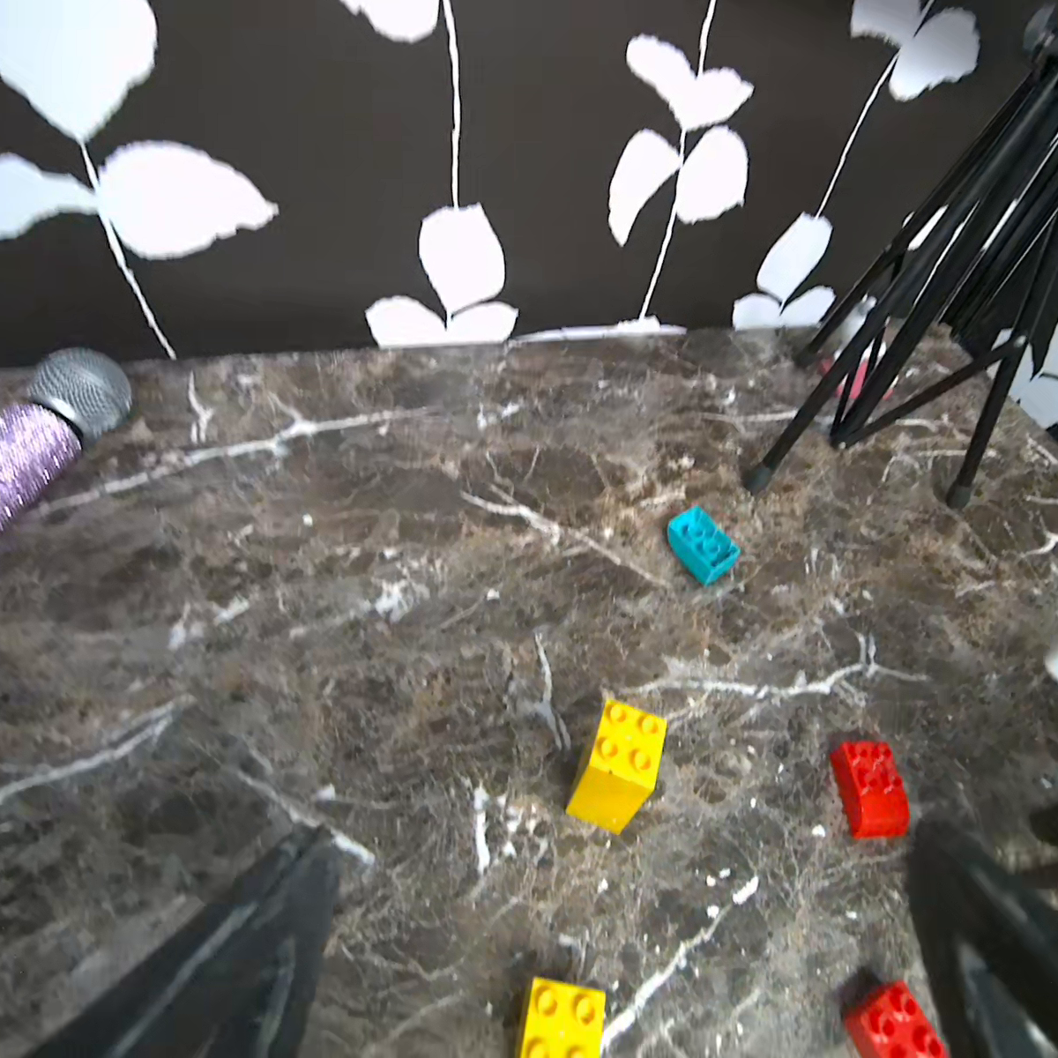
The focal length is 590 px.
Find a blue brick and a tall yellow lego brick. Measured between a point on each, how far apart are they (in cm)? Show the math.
Blue brick: at (706, 548), depth ≈ 43.6 cm
Tall yellow lego brick: at (618, 780), depth ≈ 27.2 cm
Difference in the image plane ≈ 11.2 cm
Depth difference = 43.6 − 27.2 = 16.4 cm
Distance = √(difference in the image plane² + depth difference²) = √(11.2² + 16.4²) = 19.9 cm
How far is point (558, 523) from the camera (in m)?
0.448
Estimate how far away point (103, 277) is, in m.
0.436
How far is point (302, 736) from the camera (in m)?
0.322
